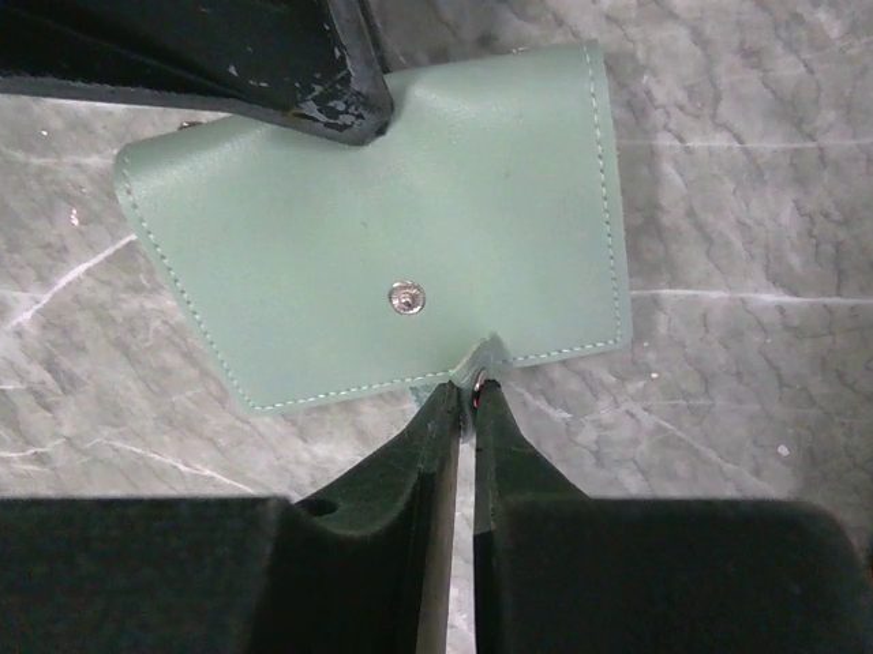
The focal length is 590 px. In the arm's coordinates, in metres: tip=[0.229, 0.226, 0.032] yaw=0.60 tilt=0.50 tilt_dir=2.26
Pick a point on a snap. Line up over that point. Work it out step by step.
Snap: pixel (408, 294)
Going straight down, the gripper lands at: (475, 359)
Gap right in the image ~ -0.014 m
Gap up in the image ~ 0.027 m
Image right, in the arm's axes = (cos(yaw), sin(yaw)) = (cos(0.60), sin(0.60)) = (0.825, 0.565)
Image up, in the arm's axes = (-sin(yaw), cos(yaw)) = (-0.565, 0.825)
Move = gap right * image right + gap up * image up = -0.014 * (0.825, 0.565) + 0.027 * (-0.565, 0.825) = (-0.027, 0.014) m
Target = tip + move = (0.229, 0.226) + (-0.027, 0.014) = (0.202, 0.240) m
Distance to move = sqrt((-0.027)**2 + 0.014**2) = 0.030 m
Already lined up (within 0.02 m)? 0.030 >= 0.02, so no
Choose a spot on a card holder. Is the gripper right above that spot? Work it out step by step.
Card holder: pixel (381, 232)
Going straight down, the gripper lands at: (475, 359)
Gap right in the image ~ -0.019 m
Gap up in the image ~ 0.042 m
Image right, in the arm's axes = (cos(yaw), sin(yaw)) = (cos(0.60), sin(0.60)) = (0.825, 0.565)
Image up, in the arm's axes = (-sin(yaw), cos(yaw)) = (-0.565, 0.825)
Move = gap right * image right + gap up * image up = -0.019 * (0.825, 0.565) + 0.042 * (-0.565, 0.825) = (-0.039, 0.024) m
Target = tip + move = (0.229, 0.226) + (-0.039, 0.024) = (0.190, 0.250) m
Distance to move = sqrt((-0.039)**2 + 0.024**2) = 0.046 m
Lined up (within 0.02 m)? 0.046 >= 0.02, so no
